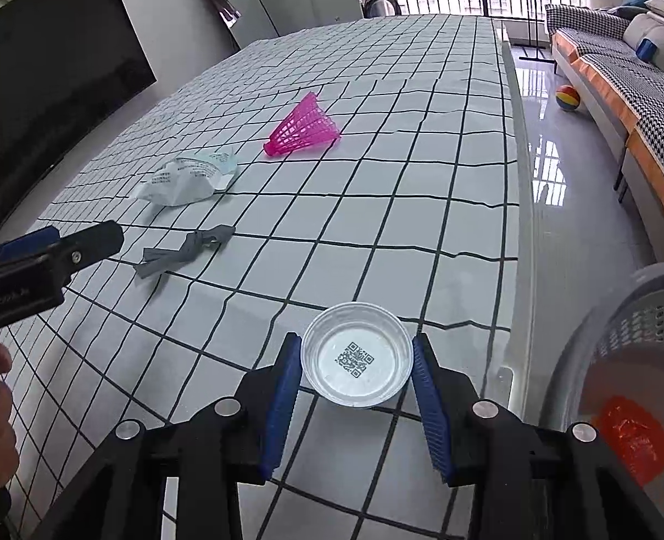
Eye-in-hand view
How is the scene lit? It is lit by daylight coming from the far end of the room, with bright reflections on the floor.
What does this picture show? A gripper with blue-padded jaws holds a round white lid-like object above a white surface with a black grid pattern, where a few small items lie, in a room with a sofa and a grey basket.
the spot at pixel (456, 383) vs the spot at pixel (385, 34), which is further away spot at pixel (385, 34)
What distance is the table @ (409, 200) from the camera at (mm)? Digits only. 219
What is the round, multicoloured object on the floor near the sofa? A ball
